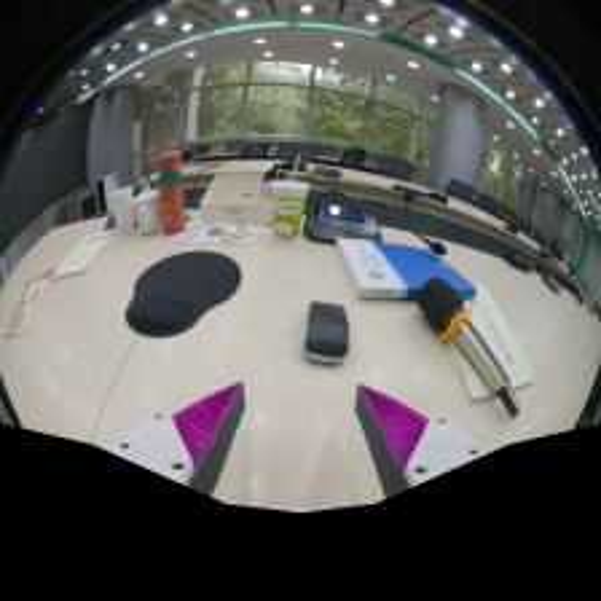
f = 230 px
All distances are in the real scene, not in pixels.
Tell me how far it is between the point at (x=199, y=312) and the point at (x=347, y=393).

9.2 in

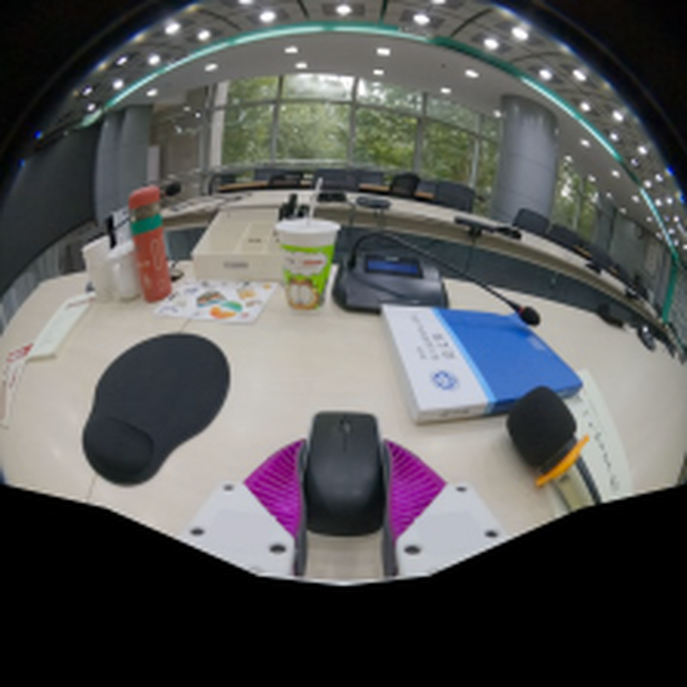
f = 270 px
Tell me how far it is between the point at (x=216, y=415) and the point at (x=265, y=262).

12.8 in

